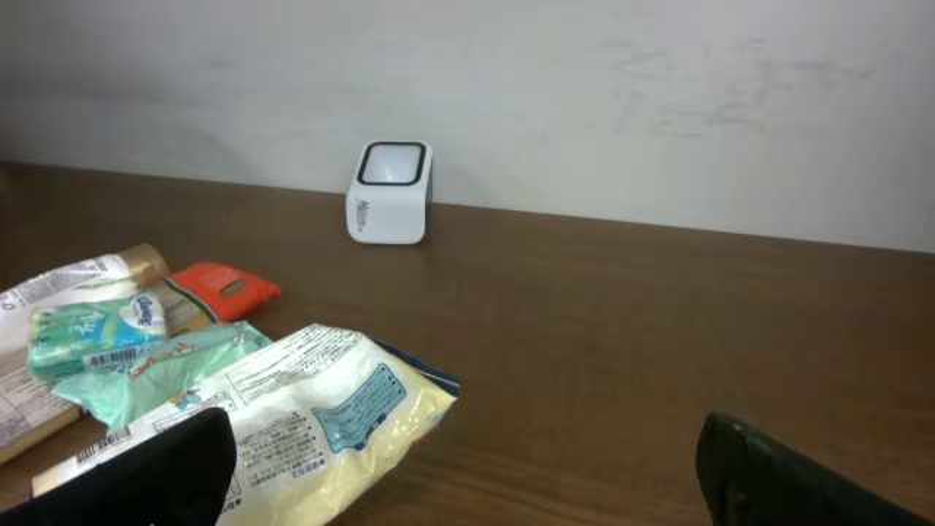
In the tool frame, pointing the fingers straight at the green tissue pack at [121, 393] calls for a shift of 21 cm left and 12 cm down.
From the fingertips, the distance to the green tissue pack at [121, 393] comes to 29 cm.
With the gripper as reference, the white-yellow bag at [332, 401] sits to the left.
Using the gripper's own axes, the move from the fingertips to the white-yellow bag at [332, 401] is 8 cm left, 13 cm down and 16 cm forward.
